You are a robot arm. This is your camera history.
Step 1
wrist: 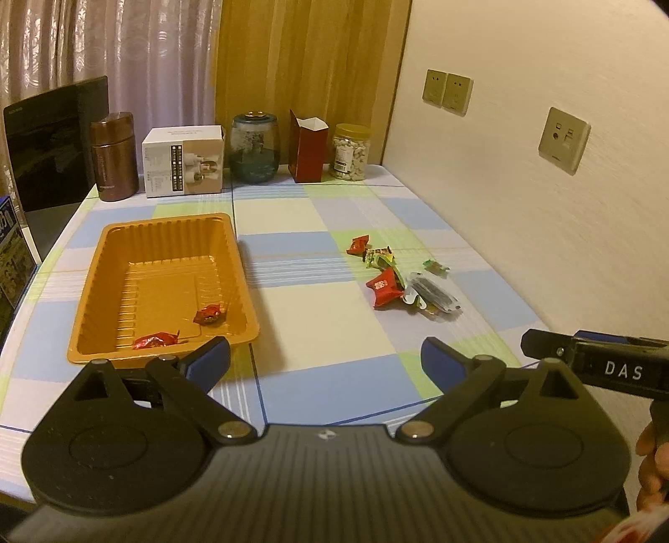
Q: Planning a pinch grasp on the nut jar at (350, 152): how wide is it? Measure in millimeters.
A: 90 millimeters
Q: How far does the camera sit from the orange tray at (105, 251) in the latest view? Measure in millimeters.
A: 374 millimeters
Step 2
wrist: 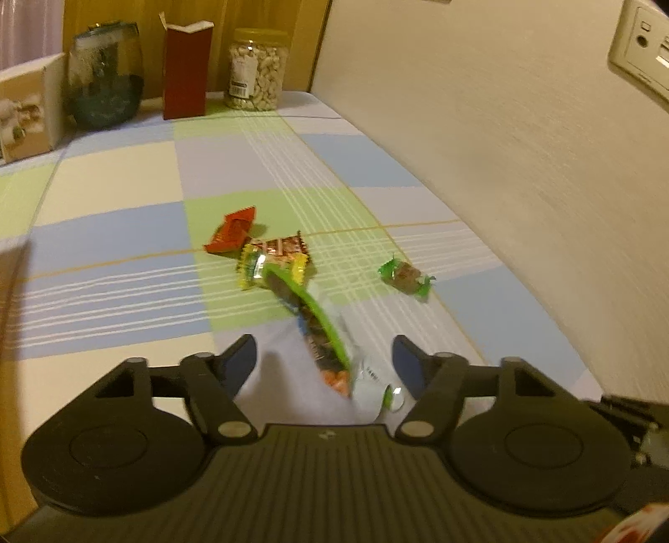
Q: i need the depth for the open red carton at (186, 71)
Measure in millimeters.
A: 354 millimeters
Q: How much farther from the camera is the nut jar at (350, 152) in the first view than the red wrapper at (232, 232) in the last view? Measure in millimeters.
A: 540 millimeters
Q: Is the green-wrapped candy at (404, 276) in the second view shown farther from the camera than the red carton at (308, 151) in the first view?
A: nope
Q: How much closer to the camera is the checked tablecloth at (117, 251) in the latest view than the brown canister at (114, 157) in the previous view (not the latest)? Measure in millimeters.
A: 344 millimeters
